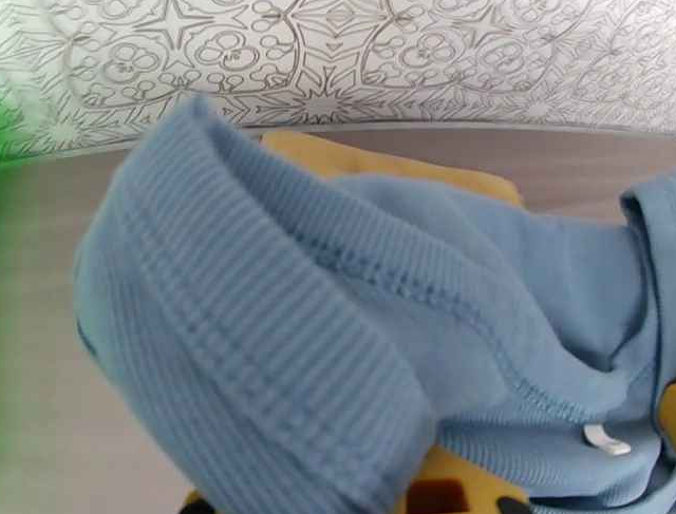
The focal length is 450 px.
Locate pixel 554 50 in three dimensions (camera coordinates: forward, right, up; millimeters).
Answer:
(338, 200, 189)

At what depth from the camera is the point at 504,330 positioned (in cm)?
9.5

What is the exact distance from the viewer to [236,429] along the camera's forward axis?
0.06m

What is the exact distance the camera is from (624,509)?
0.11 meters

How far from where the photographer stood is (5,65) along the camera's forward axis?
0.748 ft

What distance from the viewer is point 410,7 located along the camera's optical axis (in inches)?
11.07

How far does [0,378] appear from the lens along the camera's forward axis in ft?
0.82

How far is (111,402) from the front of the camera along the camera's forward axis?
266 millimetres

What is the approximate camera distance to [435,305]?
0.09m

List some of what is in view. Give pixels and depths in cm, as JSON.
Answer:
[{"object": "mustard cloth", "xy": [369, 156], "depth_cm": 35.4}]

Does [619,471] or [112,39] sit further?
[112,39]

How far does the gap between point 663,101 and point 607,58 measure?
0.17 m

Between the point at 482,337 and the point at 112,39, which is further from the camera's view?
the point at 112,39

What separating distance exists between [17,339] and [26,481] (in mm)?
111

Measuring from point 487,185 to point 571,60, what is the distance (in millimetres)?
170

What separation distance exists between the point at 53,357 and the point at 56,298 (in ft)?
0.15

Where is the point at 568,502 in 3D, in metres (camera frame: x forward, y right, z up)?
(0.112, 0.075, -0.081)

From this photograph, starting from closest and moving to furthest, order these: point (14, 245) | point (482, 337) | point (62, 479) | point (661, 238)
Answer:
point (482, 337)
point (661, 238)
point (62, 479)
point (14, 245)
